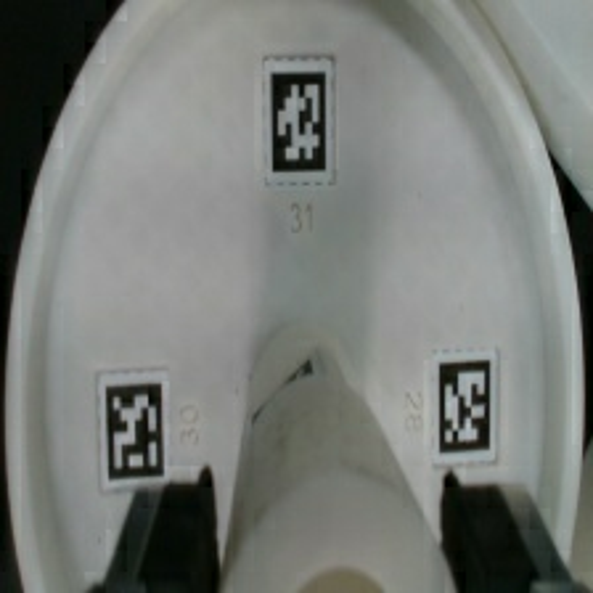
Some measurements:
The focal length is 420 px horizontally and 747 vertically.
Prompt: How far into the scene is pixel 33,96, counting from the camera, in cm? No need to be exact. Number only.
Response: 15

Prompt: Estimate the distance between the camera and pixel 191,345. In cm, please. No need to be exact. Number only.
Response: 15

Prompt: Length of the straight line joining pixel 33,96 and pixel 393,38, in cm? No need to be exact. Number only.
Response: 13

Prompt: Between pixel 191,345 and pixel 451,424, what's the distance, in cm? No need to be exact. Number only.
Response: 10

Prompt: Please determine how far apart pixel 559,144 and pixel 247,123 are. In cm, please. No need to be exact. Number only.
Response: 11

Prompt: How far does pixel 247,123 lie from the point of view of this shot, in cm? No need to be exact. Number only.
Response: 15

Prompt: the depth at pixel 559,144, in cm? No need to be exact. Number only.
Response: 15

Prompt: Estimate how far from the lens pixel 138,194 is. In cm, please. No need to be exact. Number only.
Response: 15

